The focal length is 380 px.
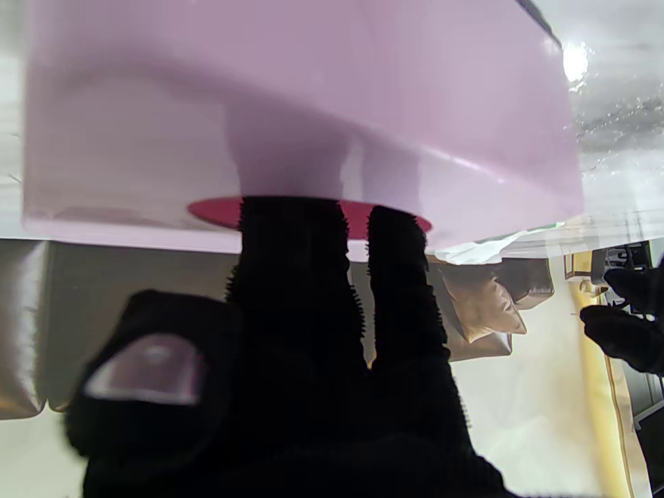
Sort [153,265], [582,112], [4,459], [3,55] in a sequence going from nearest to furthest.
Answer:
[3,55] → [582,112] → [4,459] → [153,265]

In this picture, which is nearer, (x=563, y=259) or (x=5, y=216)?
(x=5, y=216)

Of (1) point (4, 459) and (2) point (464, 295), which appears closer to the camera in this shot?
(1) point (4, 459)

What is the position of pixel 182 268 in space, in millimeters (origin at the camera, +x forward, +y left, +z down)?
(472, 187, 24)

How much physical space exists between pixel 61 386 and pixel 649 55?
0.520 meters

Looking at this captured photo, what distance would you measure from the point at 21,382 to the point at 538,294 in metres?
0.886

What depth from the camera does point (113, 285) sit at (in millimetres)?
427

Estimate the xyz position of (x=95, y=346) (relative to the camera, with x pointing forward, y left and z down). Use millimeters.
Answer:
(400, 255, 105)

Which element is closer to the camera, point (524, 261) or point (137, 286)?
point (137, 286)

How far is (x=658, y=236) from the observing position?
0.644 m

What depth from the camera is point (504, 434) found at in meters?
0.703

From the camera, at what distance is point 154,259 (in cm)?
45.9

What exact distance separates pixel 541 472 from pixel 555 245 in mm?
445

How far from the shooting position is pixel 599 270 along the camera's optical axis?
2.924 feet

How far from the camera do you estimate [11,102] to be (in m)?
0.170

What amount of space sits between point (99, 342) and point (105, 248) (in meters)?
0.107

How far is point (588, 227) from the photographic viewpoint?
1.717ft

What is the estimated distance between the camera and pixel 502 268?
2.594 ft

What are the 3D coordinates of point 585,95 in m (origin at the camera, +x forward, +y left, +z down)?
(0.201, -0.134, -0.081)

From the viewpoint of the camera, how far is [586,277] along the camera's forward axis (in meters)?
0.875

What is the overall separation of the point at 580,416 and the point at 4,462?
97.5 cm

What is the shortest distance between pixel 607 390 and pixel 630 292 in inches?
31.48

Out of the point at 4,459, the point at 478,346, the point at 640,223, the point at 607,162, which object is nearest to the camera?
the point at 607,162
